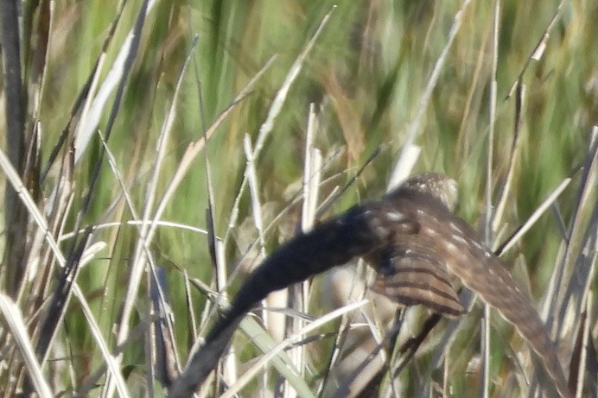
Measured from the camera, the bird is 1.96 m away.
